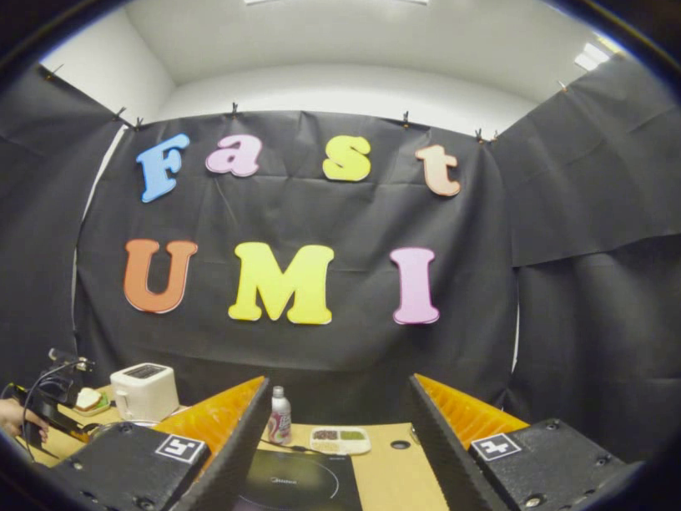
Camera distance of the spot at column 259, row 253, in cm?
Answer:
95.0 cm
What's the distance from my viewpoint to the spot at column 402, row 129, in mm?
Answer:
1209 mm
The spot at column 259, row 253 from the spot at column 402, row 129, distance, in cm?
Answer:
98.2 cm
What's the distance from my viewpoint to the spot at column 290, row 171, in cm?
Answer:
107.6 cm
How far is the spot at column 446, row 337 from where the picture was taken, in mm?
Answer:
899 mm
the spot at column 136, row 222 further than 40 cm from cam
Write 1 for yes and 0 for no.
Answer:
1
